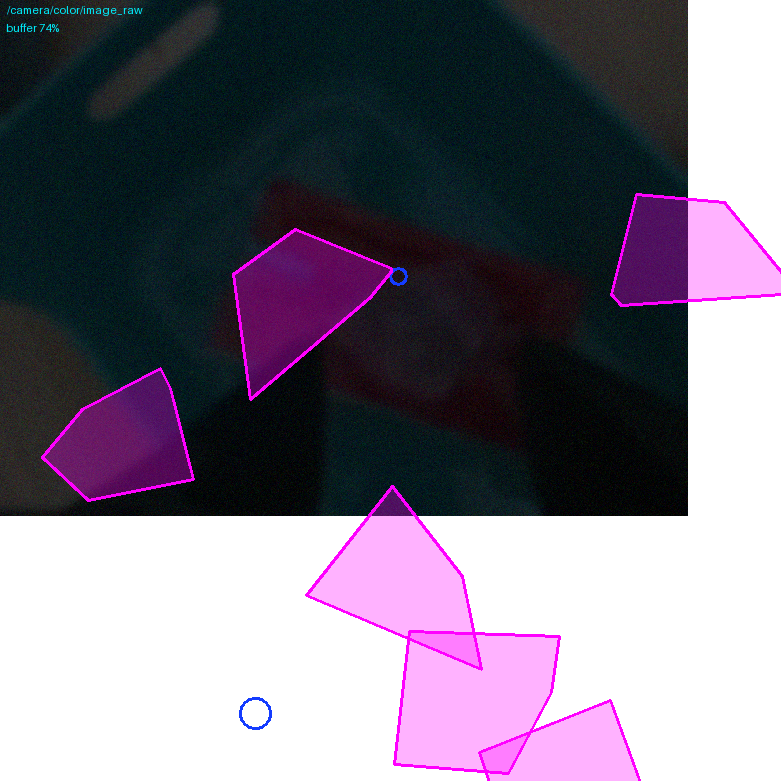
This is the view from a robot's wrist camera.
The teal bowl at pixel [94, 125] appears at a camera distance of 19.9 cm.
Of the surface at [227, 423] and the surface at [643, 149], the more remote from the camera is the surface at [643, 149].
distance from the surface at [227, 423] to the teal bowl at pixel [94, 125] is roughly 14.9 cm
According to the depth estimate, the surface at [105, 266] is 23.0 cm from the camera.
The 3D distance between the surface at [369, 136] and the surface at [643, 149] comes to 10.7 cm.
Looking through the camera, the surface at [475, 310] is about 22.9 cm away.
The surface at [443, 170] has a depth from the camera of 24.4 cm.
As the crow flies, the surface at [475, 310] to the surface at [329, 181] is 6.8 cm.
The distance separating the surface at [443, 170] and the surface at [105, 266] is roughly 11.7 cm.
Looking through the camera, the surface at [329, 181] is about 24.9 cm away.
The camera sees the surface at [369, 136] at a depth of 25.0 cm.
